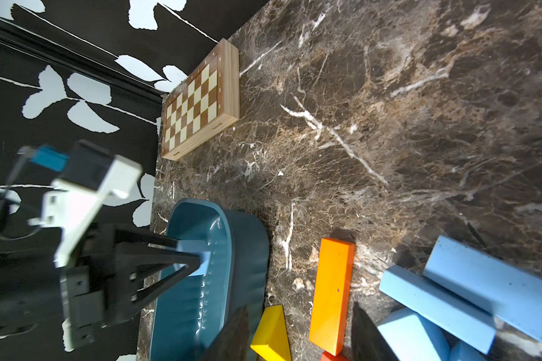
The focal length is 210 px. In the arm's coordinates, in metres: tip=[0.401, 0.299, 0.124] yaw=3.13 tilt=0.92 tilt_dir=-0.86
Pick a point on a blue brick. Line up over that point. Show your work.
Blue brick: pixel (529, 302)
Going straight down, the gripper lands at: (383, 278)
Gap right in the image ≈ 0.081 m
Gap up in the image ≈ 0.000 m
Image right, in the arm's axes = (cos(yaw), sin(yaw)) = (cos(3.13), sin(3.13)) = (-1.000, 0.012)
Image up, in the arm's axes = (-sin(yaw), cos(yaw)) = (-0.012, -1.000)
Move = gap right × image right + gap up × image up = 0.081 × (-1.000, 0.012) + 0.000 × (-0.012, -1.000) = (-0.081, 0.001) m
Goal = tip + move = (0.401, 0.299) + (-0.081, 0.001) = (0.320, 0.300) m
Distance to move = √((-0.081)² + 0.001²) = 0.081 m
Lined up before moving (within 0.02 m)? 0.081 ≥ 0.02, so no
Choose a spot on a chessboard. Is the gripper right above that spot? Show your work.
Chessboard: pixel (201, 107)
Going straight down, the gripper lands at: (383, 278)
Gap right in the image ≈ -0.275 m
Gap up in the image ≈ 0.228 m
Image right, in the arm's axes = (cos(yaw), sin(yaw)) = (cos(3.13), sin(3.13)) = (-1.000, 0.012)
Image up, in the arm's axes = (-sin(yaw), cos(yaw)) = (-0.012, -1.000)
Move = gap right × image right + gap up × image up = -0.275 × (-1.000, 0.012) + 0.228 × (-0.012, -1.000) = (0.272, -0.231) m
Goal = tip + move = (0.401, 0.299) + (0.272, -0.231) = (0.673, 0.068) m
Distance to move = √(0.272² + (-0.231)²) = 0.357 m
Lined up (within 0.02 m)? 0.357 ≥ 0.02, so no
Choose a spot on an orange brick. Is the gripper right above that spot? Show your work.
Orange brick: pixel (336, 253)
Going straight down, the gripper lands at: (383, 278)
Gap right in the image ≈ -0.035 m
Gap up in the image ≈ 0.017 m
Image right, in the arm's axes = (cos(yaw), sin(yaw)) = (cos(3.13), sin(3.13)) = (-1.000, 0.012)
Image up, in the arm's axes = (-sin(yaw), cos(yaw)) = (-0.012, -1.000)
Move = gap right × image right + gap up × image up = -0.035 × (-1.000, 0.012) + 0.017 × (-0.012, -1.000) = (0.035, -0.017) m
Goal = tip + move = (0.401, 0.299) + (0.035, -0.017) = (0.436, 0.282) m
Distance to move = √(0.035² + (-0.017)²) = 0.039 m
Lined up (within 0.02 m)? 0.039 ≥ 0.02, so no
